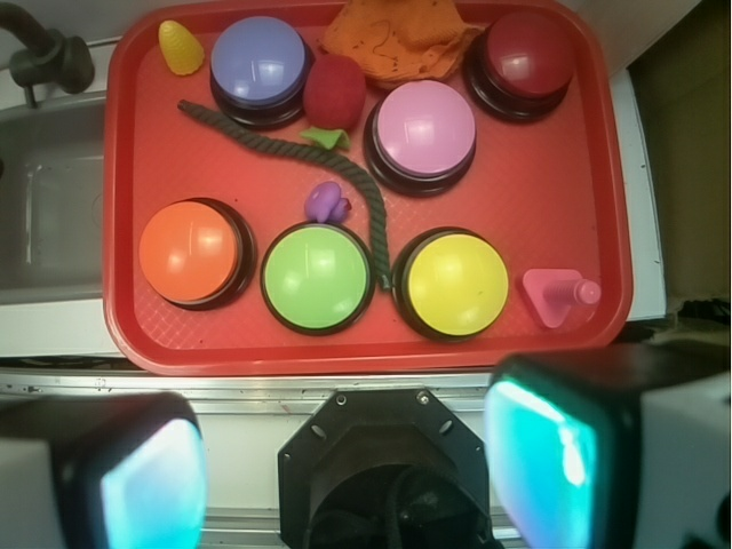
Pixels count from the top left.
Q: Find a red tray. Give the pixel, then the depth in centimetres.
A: (x=126, y=172), 29.2 cm
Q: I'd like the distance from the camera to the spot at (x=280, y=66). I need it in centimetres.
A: 26.6
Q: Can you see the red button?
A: Yes
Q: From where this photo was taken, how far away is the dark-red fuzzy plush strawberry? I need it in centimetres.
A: 25.9
